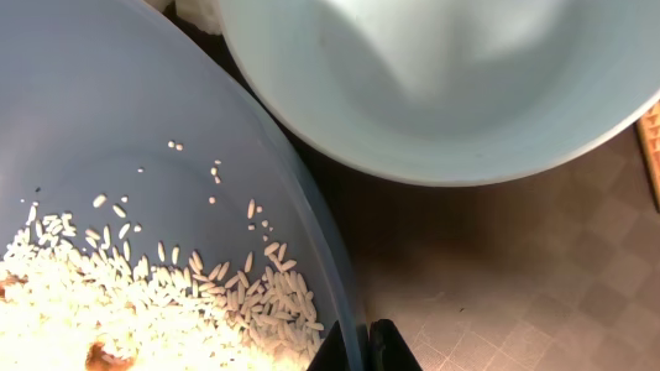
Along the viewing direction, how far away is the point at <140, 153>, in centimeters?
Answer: 14.0
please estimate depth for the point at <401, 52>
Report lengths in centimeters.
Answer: 13.3
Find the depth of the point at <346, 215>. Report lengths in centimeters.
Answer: 13.9
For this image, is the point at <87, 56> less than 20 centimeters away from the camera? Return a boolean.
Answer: true
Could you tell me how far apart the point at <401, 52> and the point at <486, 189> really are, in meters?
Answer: 0.053
